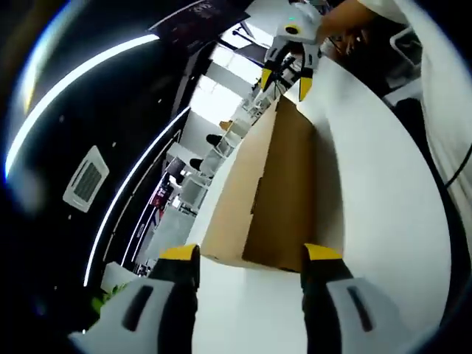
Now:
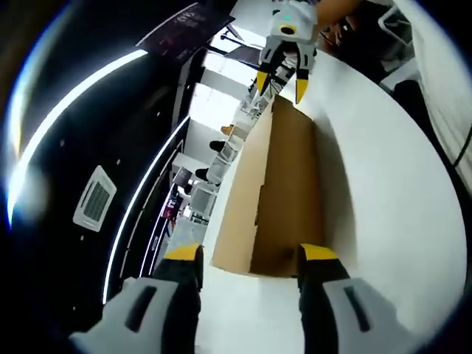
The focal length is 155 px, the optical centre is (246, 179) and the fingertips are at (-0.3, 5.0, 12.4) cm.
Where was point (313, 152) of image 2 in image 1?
[311, 155]
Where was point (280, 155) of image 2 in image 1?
[279, 152]
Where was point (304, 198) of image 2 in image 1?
[297, 195]
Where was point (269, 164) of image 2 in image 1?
[268, 159]
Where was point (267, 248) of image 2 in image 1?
[259, 241]
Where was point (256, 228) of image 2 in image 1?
[251, 218]
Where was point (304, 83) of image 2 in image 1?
[308, 82]
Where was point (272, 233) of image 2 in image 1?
[265, 228]
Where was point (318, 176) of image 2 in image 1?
[312, 178]
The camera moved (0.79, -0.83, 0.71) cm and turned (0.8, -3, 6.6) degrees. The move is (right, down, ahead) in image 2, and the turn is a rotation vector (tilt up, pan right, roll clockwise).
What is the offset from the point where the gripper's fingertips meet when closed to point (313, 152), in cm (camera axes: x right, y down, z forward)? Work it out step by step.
In image 1: (311, 155)
Lens distortion: small
Without the rotation = (311, 155) rotated by (-0.8, 3, -6.6) degrees = (317, 149)
Disparity in x = 317 - 313 = 4 px, too small to triangulate
Estimated depth ≈ 24.1 cm
Right of the camera ≈ 11.3 cm
Down from the camera ≈ -4.6 cm
Offset = (right, down, depth) - fingertips = (11.3, -4.6, 24.1) - (-0.3, 5.0, 12.4) = (11.6, -9.6, 11.7) cm
Between the fingers? no
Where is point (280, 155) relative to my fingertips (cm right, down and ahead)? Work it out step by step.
In image 1: (279, 152)
Lens distortion: small
Without the rotation = (279, 152) rotated by (-0.8, 3, -6.6) degrees = (284, 150)
Disparity in y = 150 - 155 = -5 px, too small to triangulate
Estimated depth ≈ 18.9 cm
Right of the camera = (x - centre x) · depth / focal length = (280 - 246) · 18.9 / 155 = 4.1 cm
Down from the camera = (y - centre y) · depth / focal length = (155 - 179) · 18.9 / 155 = -2.9 cm
Offset = (right, down, depth) - fingertips = (4.1, -2.9, 18.9) - (-0.3, 5.0, 12.4) = (4.4, -7.9, 6.5) cm
Between the fingers? no
